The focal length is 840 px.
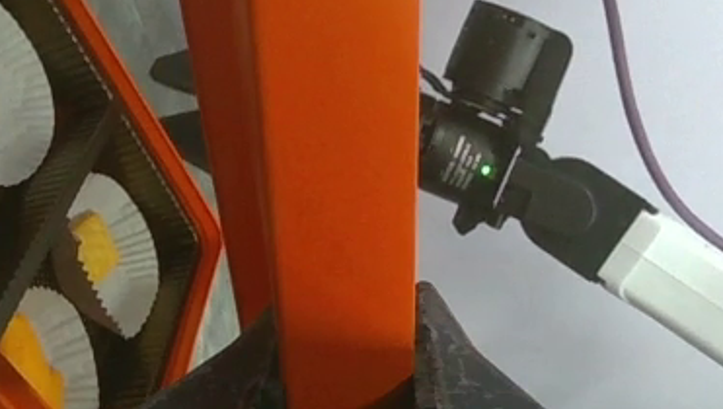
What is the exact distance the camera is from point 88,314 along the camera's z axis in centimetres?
44.4

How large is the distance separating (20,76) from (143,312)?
0.14m

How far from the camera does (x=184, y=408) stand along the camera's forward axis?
0.291 ft

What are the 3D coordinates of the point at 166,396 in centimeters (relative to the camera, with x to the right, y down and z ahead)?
(-2.1, 2.1, 9.3)

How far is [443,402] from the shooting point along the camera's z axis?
89mm

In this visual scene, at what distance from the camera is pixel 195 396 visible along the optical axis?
9.2 cm

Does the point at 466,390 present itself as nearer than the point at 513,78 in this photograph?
Yes

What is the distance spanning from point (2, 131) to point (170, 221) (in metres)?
0.12

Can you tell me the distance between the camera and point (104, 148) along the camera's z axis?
482 mm

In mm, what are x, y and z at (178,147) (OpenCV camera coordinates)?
(-110, -35, 514)

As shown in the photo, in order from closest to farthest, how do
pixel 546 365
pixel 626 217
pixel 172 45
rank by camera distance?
pixel 626 217
pixel 172 45
pixel 546 365

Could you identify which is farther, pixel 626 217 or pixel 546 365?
pixel 546 365

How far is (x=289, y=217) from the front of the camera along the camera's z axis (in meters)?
0.09

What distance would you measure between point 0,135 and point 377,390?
1.222 ft

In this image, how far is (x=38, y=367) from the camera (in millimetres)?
391

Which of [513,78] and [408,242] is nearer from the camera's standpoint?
[408,242]

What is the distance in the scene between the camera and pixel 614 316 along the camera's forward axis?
76.1cm

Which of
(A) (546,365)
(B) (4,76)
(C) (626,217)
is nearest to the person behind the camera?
(B) (4,76)

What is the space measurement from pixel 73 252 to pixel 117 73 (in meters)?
0.10

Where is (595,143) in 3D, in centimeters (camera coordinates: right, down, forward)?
(20.3, -5.3, 72.1)

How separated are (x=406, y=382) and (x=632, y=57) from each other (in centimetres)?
64.9

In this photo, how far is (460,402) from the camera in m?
0.09

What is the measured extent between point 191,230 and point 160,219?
0.02 meters
